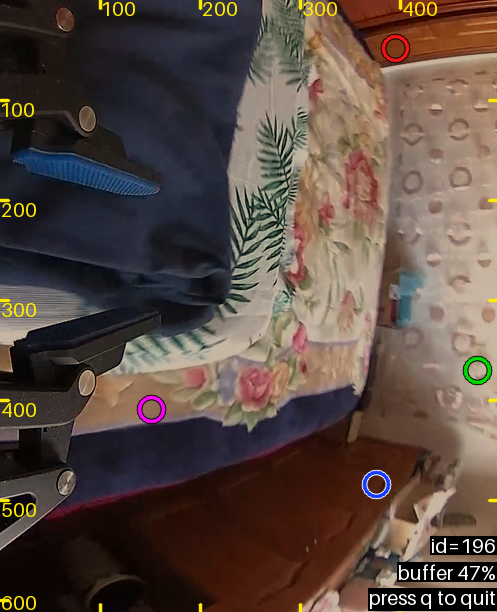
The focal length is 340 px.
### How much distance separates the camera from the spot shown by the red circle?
1.64 m

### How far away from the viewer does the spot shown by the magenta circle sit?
0.57 m

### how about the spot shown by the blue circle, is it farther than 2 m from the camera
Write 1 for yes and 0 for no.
0

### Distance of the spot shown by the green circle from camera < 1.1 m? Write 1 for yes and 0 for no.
0

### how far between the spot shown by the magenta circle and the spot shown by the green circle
1.77 m

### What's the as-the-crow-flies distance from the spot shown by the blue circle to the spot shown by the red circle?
2.55 m

